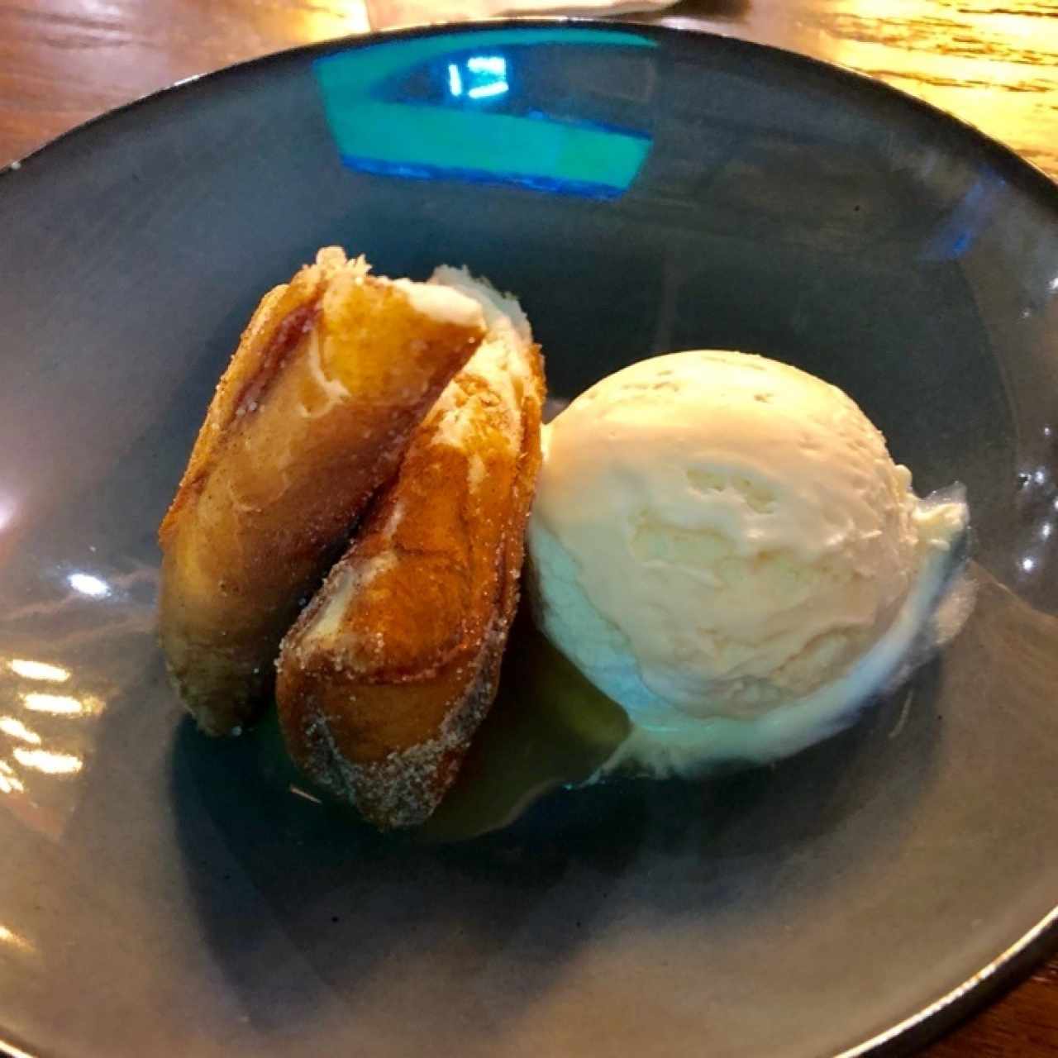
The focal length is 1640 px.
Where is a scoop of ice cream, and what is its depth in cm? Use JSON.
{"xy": [722, 539], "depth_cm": 23.1}
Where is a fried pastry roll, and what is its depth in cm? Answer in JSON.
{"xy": [424, 589], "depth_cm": 21.4}
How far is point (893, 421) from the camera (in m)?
0.263
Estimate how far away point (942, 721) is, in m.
0.228
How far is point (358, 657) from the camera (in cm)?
21.1
